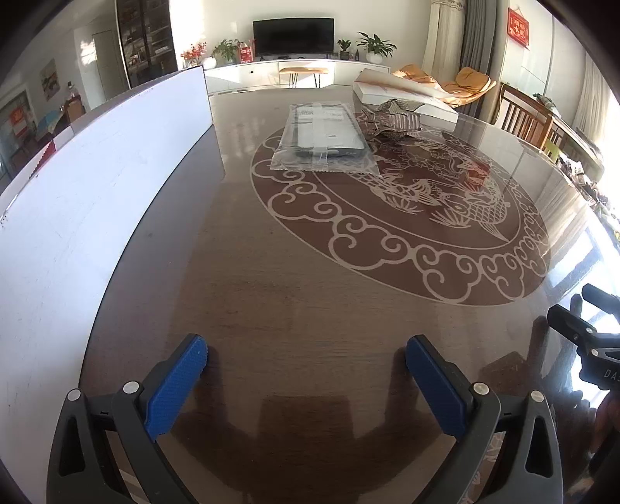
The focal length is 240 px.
Query: please estimate depth for pixel 461,366
Use cm.
Result: 10 centimeters
Query: What's the z-distance of pixel 156,124 from the camera in cm?
Result: 17 centimeters
Query: Of pixel 360,212 and pixel 453,341, which is a longer way from the camera?
Result: pixel 360,212
Query: I'd like the distance from the camera to pixel 434,120. Use cm.
Result: 33 centimeters
Query: Camera distance of pixel 131,375 in cm?
Result: 10 centimeters
Query: How far off is pixel 306,415 from whoever took this picture in cm?
Result: 10 centimeters
